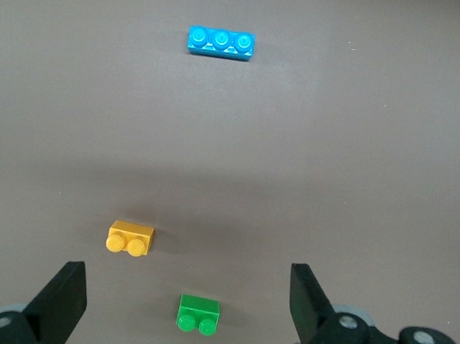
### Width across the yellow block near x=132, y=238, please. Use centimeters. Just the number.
6.2

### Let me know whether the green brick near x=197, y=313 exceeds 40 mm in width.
Yes.

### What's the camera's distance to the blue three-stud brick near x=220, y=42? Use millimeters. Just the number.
484

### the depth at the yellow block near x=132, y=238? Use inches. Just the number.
20.4

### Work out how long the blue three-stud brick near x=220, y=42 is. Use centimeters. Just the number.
9.1

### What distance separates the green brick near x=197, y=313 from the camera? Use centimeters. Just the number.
53.0

